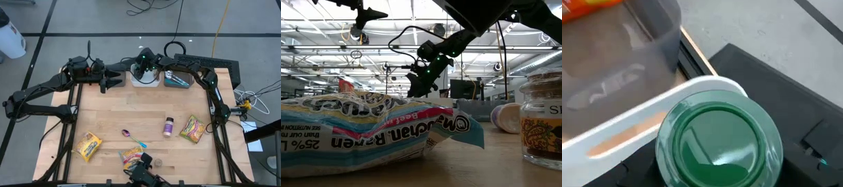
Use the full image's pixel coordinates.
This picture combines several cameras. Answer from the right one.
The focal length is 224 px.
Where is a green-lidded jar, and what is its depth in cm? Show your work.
Position in the image: (717, 152)
Opposite edges: (655, 152), (783, 152)
Span in the image = 783 - 655 = 128 px
True span ~ 4.3 cm
Distance = focal length * true span / span in the image = 224 * 4.3 / 128 = 7.5 cm
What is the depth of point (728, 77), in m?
0.643
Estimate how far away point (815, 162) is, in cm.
7.5
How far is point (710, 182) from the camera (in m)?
0.072
